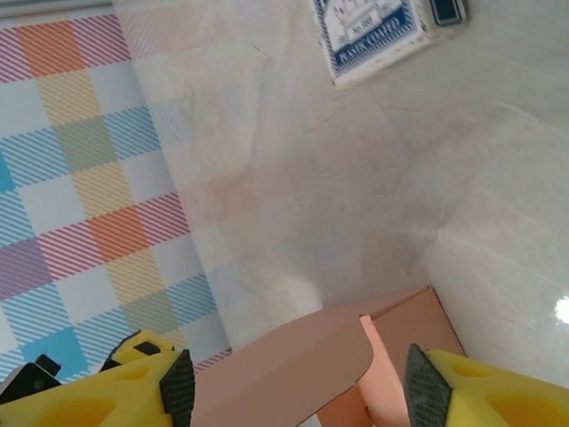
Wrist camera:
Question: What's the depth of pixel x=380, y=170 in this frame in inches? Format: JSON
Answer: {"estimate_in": 8.5}

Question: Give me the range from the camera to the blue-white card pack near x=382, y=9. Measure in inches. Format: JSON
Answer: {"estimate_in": 5.9}

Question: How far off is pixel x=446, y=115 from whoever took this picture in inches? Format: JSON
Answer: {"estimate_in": 6.5}

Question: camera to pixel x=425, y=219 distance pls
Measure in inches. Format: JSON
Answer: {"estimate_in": 7.8}

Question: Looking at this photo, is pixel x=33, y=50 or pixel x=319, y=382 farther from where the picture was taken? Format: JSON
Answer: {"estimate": "pixel x=33, y=50"}

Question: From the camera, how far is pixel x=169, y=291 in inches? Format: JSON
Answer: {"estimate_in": 32.8}

